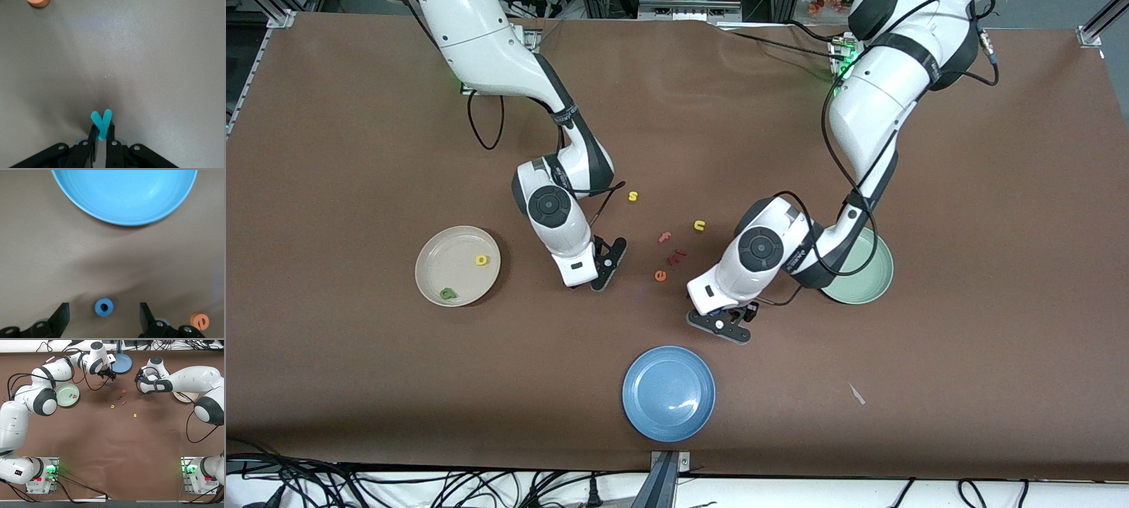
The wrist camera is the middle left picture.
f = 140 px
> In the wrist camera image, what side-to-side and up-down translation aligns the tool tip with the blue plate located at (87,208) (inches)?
left by 0.9 inches, up by 4.8 inches
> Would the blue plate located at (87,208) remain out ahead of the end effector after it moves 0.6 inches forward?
yes
